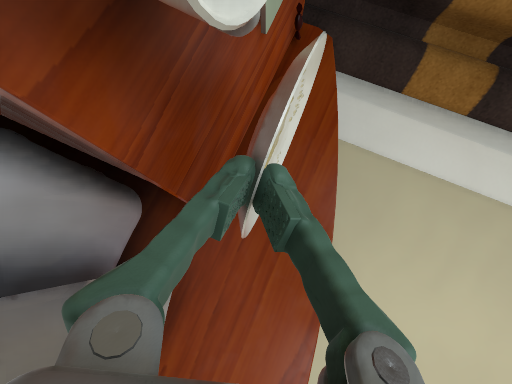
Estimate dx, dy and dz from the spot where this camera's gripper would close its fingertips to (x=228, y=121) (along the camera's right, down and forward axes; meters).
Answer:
(-0.034, -0.082, 0.166)

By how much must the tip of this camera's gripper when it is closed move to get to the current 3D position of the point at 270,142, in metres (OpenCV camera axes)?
(0.008, -0.017, -0.023)

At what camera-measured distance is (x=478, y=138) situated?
491mm

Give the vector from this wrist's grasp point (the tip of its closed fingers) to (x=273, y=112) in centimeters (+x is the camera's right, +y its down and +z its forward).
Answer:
(1.0, -3.3, -1.7)

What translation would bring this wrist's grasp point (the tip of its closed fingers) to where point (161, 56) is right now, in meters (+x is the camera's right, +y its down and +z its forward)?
(-0.056, -0.075, 0.009)

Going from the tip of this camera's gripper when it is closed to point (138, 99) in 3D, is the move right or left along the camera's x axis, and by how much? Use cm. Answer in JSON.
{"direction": "left", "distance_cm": 6.8}

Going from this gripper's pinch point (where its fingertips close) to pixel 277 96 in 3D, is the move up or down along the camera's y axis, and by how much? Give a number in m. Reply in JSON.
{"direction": "up", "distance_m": 0.042}

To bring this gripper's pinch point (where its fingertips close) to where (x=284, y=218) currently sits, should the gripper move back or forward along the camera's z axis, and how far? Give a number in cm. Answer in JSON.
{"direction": "back", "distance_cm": 3.4}

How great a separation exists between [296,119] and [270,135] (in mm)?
141

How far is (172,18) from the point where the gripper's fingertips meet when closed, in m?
0.11

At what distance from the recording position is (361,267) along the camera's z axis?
0.47m

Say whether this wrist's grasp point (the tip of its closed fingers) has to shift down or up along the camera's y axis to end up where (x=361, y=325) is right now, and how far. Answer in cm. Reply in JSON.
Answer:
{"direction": "down", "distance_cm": 4.5}

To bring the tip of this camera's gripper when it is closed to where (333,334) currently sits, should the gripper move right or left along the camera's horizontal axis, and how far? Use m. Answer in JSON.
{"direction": "right", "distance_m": 0.026}

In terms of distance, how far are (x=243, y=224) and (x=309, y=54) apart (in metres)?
0.10

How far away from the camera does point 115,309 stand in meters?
0.05

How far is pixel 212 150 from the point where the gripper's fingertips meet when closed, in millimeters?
169

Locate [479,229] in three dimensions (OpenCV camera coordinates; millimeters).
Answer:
(453, 76, 486)

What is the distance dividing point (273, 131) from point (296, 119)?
0.464 ft

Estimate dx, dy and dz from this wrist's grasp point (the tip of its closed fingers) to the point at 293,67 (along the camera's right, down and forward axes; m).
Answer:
(0.020, -0.059, -0.010)

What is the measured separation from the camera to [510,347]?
1.439ft
